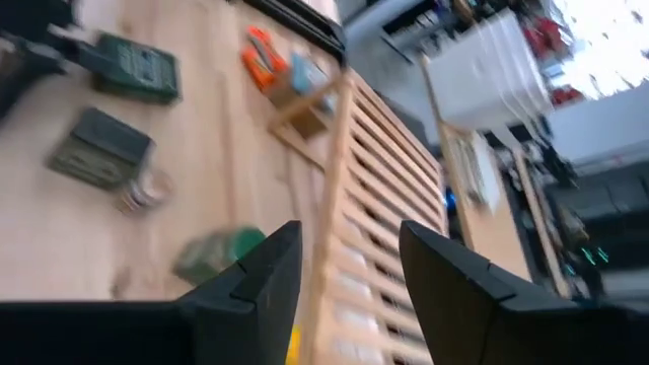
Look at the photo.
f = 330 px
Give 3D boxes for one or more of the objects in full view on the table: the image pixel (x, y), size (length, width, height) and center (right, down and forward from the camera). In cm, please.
1. dark green box: [104, 152]; [5.8, 3.3, 8.1]; [-19.7, -2.4, 28.7] cm

